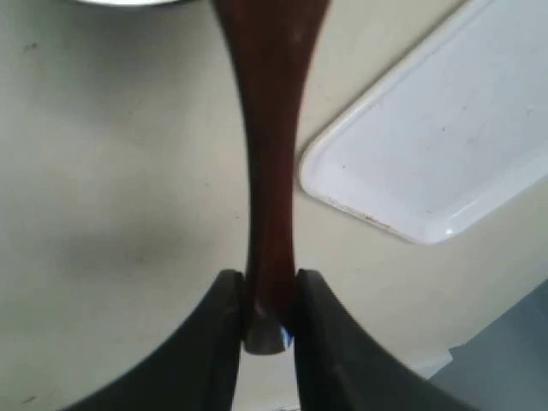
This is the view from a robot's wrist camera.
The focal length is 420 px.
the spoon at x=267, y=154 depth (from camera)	8.7 centimetres
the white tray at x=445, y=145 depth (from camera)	25.1 centimetres
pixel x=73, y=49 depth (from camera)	14.6 centimetres
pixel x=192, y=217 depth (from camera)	23.5 centimetres
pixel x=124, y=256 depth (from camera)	24.4 centimetres
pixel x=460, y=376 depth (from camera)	104.0 centimetres
